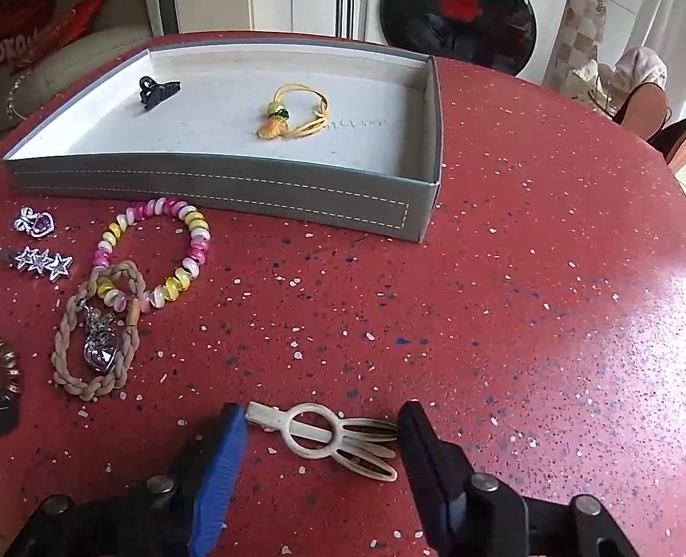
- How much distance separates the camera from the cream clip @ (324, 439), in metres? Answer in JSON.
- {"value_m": 0.119}
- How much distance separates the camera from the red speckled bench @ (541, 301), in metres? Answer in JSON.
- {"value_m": 0.165}
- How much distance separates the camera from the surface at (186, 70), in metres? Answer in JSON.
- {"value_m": 0.313}
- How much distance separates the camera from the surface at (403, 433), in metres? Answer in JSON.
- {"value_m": 0.104}
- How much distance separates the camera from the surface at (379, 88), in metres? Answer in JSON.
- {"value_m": 0.292}
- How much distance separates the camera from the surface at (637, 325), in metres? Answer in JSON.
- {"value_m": 0.161}
